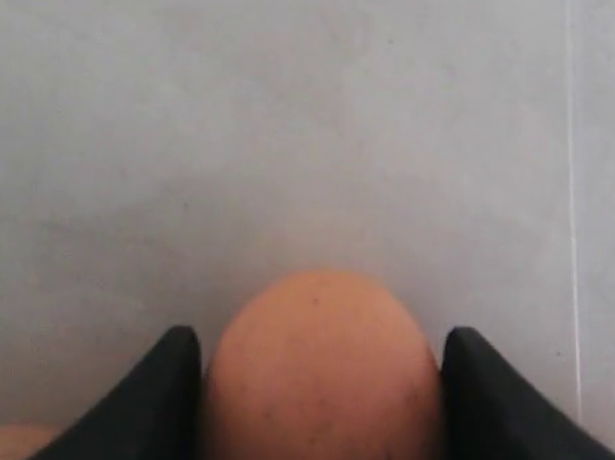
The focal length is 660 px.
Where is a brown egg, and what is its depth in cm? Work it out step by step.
Location: (322, 429)
Edge pixels: (201, 409), (440, 412)
Apparent size = √((440 - 201)² + (412 - 409)²) = 239 px
Actual size ≈ 3.7 cm
Depth = focal length × actual size / apparent size = 660 × 3.7 / 239 = 10.2 cm
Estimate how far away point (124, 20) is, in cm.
12.4
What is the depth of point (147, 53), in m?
0.125
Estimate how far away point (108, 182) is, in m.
0.129
